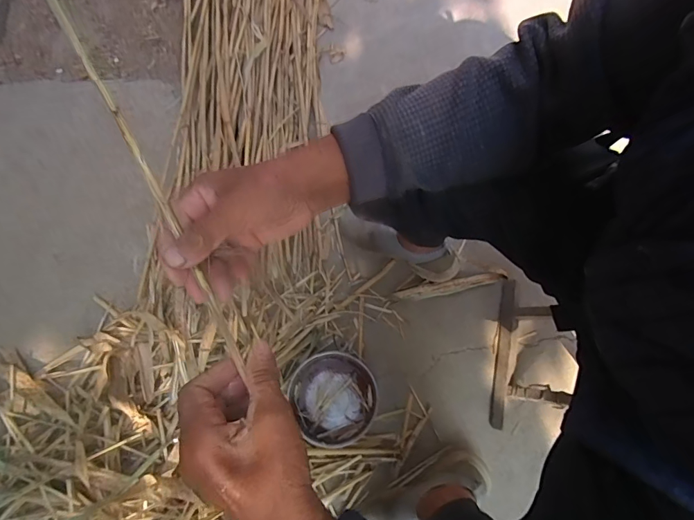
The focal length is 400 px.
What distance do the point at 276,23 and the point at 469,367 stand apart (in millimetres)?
947

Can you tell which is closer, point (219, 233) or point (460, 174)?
point (219, 233)

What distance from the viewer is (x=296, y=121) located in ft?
3.084

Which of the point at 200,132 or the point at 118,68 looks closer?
the point at 200,132

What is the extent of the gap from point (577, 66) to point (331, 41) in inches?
37.46

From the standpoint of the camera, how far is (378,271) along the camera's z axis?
878 millimetres

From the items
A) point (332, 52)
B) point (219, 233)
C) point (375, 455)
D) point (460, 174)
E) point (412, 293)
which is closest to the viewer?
point (219, 233)

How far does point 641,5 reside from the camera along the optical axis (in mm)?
245

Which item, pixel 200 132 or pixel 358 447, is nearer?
pixel 358 447

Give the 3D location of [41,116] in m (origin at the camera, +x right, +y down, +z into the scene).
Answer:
(-0.724, -0.341, 0.959)

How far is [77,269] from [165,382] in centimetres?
31.7

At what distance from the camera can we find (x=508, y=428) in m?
0.778

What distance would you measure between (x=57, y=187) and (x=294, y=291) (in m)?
0.588

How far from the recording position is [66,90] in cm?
97.9

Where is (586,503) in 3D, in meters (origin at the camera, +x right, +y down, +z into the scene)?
(0.191, 0.195, 0.322)

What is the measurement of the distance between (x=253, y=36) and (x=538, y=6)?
2.633 ft

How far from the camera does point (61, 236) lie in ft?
2.861

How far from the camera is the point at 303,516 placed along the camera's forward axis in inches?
9.57

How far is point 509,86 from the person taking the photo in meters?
0.322

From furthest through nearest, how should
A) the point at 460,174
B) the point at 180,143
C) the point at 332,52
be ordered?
the point at 332,52 → the point at 180,143 → the point at 460,174

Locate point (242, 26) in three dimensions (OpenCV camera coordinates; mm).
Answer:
(-249, -558, 964)

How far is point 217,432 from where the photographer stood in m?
0.259

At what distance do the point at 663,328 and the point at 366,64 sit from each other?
40.34 inches
